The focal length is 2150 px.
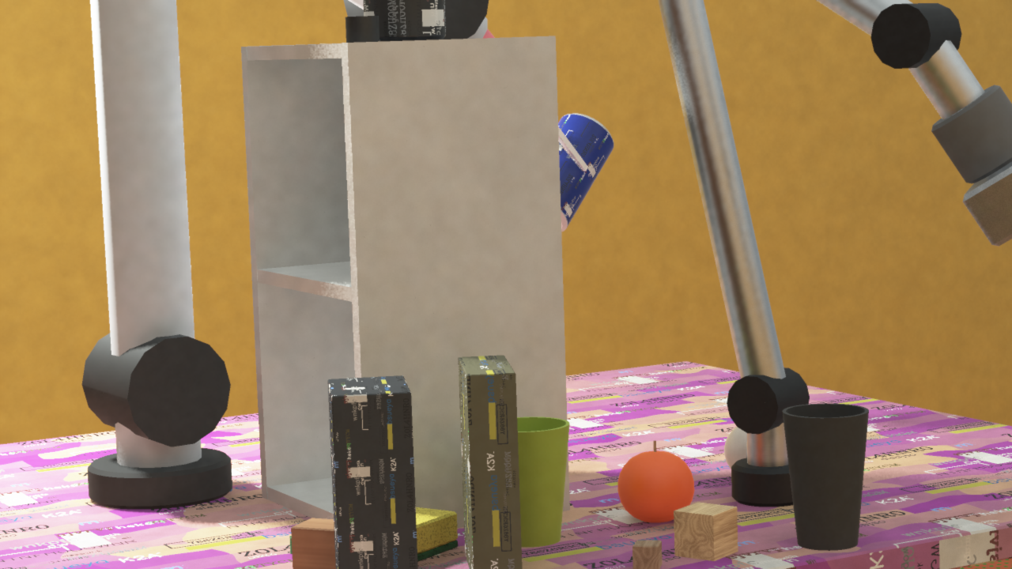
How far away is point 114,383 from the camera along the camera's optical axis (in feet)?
6.712

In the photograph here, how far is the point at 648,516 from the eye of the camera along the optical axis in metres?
1.892

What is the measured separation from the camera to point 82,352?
4.471 m

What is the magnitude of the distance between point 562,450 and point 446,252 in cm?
20.4

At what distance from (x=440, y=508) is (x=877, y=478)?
0.444 m

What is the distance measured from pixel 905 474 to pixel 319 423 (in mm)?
569

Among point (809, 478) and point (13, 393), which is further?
point (13, 393)

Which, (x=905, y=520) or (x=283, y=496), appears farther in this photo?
(x=283, y=496)

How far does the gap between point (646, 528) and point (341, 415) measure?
37.0cm

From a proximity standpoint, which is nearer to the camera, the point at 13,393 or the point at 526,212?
the point at 526,212

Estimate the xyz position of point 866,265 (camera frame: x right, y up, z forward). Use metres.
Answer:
(0.936, 0.050, 5.599)

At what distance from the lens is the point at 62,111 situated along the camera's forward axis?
4.407 meters

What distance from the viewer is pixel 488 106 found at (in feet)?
6.227

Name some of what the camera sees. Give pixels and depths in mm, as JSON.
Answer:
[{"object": "cup", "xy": [826, 472], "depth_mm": 1774}, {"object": "box", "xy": [490, 462], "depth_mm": 1703}]

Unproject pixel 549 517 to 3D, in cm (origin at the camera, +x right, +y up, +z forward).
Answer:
(3.7, -19.8, 183.5)

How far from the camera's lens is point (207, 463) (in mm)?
2072

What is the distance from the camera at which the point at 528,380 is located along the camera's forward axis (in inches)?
76.43

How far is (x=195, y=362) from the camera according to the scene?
2.050 m
